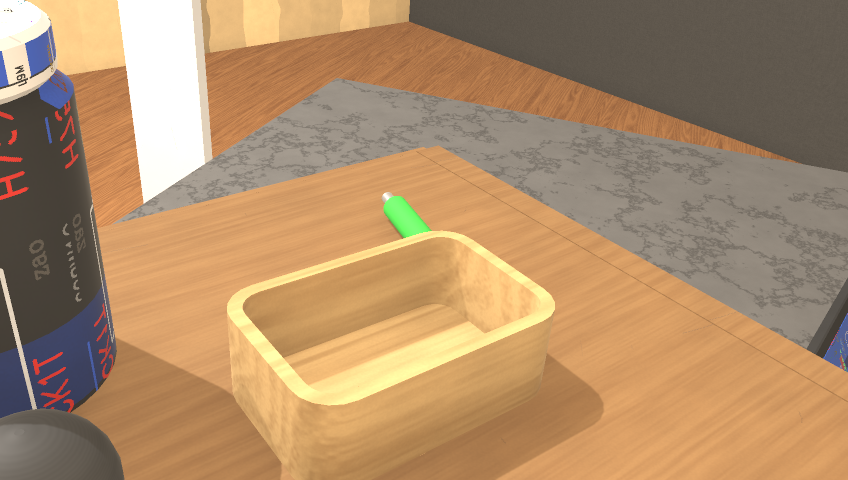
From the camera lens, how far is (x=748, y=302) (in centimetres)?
85.9

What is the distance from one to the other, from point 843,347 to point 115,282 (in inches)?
18.55

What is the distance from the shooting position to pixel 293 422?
8.19 inches

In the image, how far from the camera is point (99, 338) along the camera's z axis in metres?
0.23

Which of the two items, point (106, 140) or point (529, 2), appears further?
point (529, 2)

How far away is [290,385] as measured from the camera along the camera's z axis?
8.06 inches

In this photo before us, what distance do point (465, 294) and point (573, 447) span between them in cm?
7.1

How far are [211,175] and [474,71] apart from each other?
260.8 centimetres

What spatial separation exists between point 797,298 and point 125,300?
0.79m

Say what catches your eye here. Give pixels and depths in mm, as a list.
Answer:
- tray (381, 335): 275 mm

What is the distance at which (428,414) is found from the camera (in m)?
0.22

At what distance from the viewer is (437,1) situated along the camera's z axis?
398.6 centimetres

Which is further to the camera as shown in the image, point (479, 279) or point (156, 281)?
point (156, 281)

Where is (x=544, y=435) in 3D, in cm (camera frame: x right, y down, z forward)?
(3.8, 6.1, 24.1)

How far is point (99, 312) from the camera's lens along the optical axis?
23.2cm

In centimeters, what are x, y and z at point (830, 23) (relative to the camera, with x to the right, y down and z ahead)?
(137.8, -73.4, 261.0)

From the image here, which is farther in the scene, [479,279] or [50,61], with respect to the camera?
[479,279]

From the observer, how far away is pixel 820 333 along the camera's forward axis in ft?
1.68
